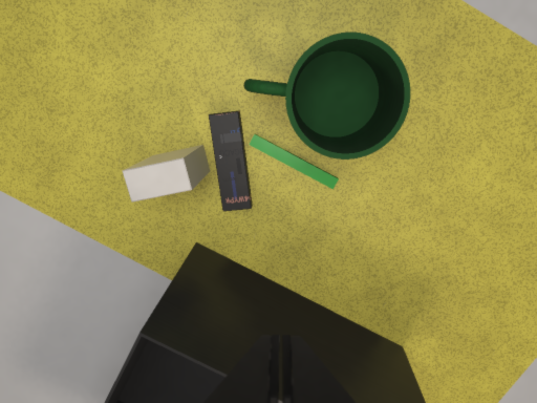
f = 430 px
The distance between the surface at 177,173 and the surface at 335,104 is 15 centimeters.
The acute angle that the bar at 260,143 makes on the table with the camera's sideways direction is 28°.
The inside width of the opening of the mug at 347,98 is 8 centimeters.
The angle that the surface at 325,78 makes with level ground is 0°.
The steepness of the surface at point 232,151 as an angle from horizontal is 0°.
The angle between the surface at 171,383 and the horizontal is 0°.
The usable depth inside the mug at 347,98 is 8 centimeters.
